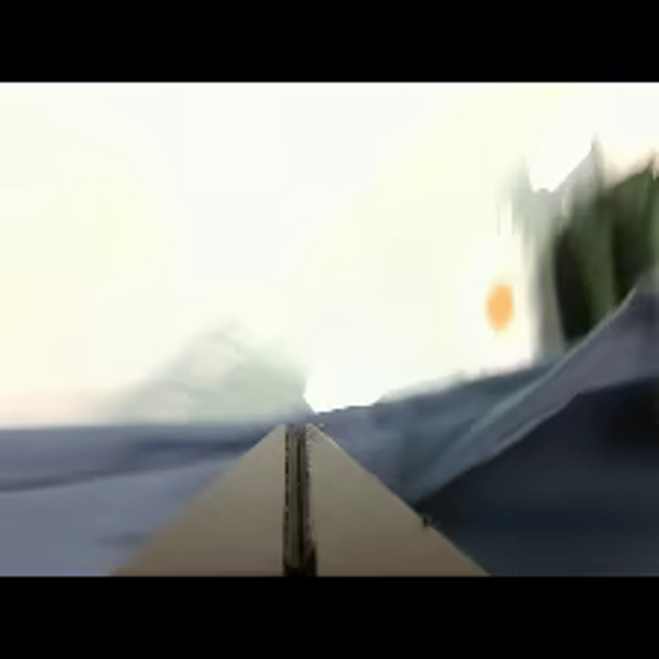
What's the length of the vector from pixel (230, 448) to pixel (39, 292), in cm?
12.7
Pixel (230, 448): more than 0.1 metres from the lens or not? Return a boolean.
true
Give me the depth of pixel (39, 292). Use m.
0.290
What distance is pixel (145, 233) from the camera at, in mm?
319
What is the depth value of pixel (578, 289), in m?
0.607
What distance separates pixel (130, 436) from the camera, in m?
0.326
